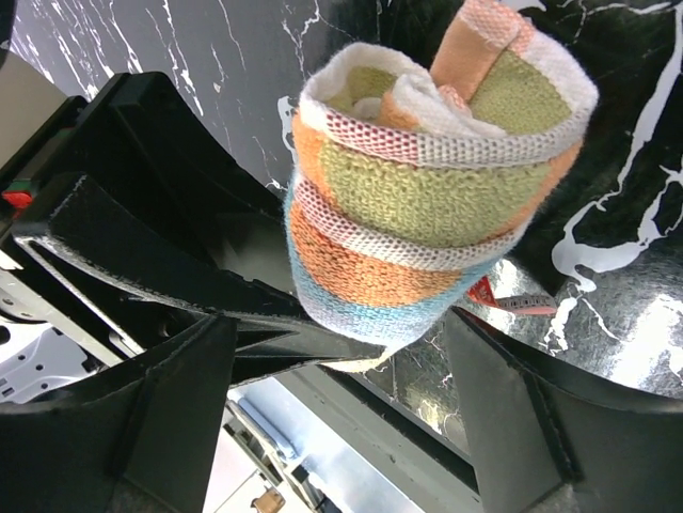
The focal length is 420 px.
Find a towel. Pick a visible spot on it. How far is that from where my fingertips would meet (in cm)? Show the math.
Where the fingertips would meet: at (340, 315), depth ~ 14.9 cm
Towel: at (425, 171), depth ~ 8.2 cm
Forward = object depth - fingertip depth = 8.2 - 14.9 = -6.7 cm
Right of the fingertips ~ 1.7 cm
Down from the fingertips ~ -3.7 cm
Distance = sqrt(forward**2 + right**2 + down**2) = sqrt((-6.7)**2 + 1.7**2 + (-3.7)**2) = 7.8 cm
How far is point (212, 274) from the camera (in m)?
0.133
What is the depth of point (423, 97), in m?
0.093
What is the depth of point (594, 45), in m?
0.091
